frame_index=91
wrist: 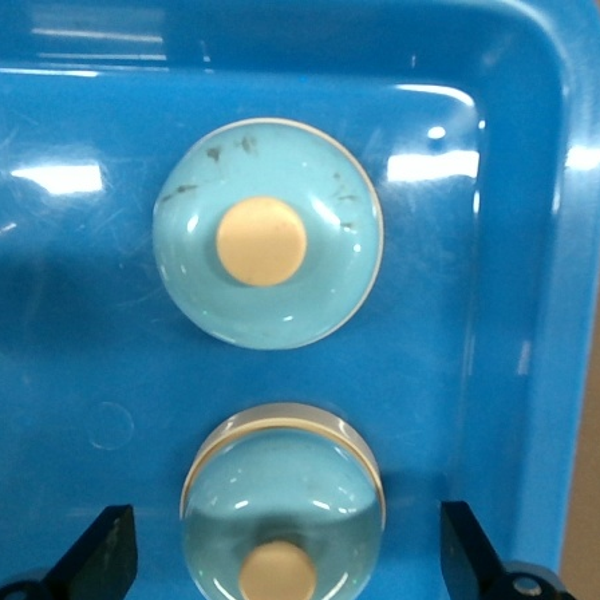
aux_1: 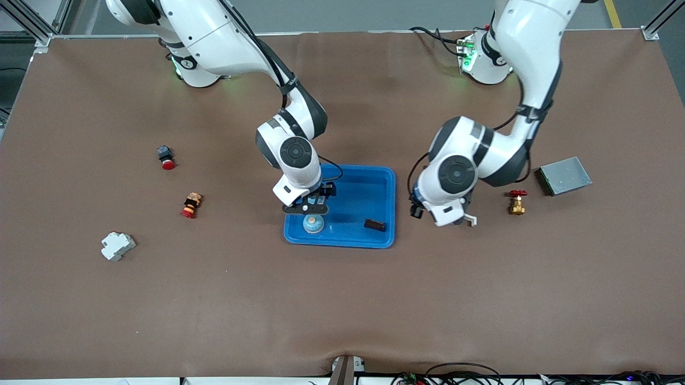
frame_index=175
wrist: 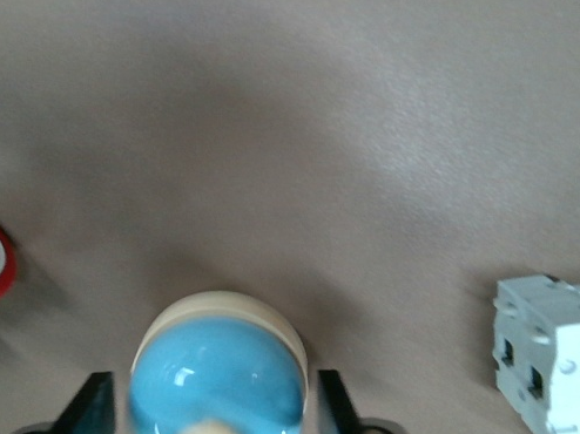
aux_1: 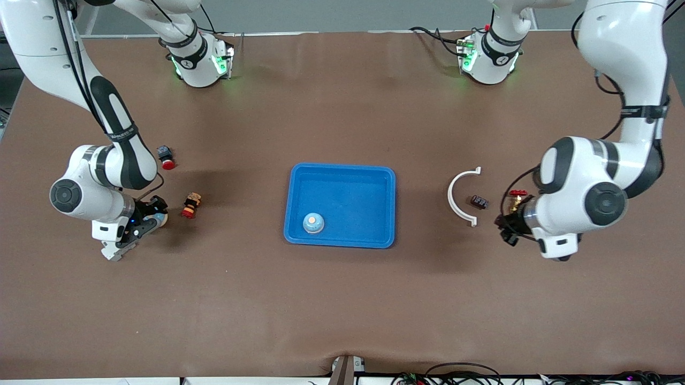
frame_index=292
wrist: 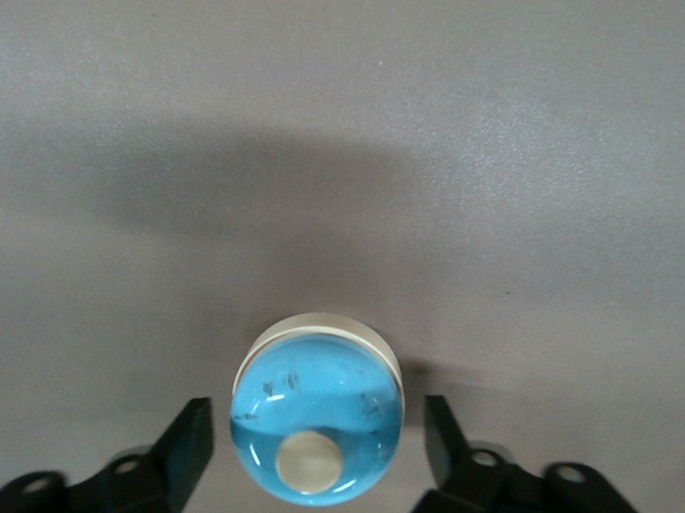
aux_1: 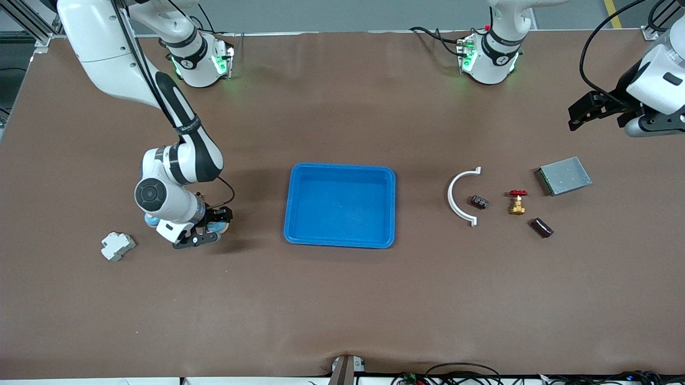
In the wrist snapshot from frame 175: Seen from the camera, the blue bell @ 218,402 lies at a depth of 13 cm.
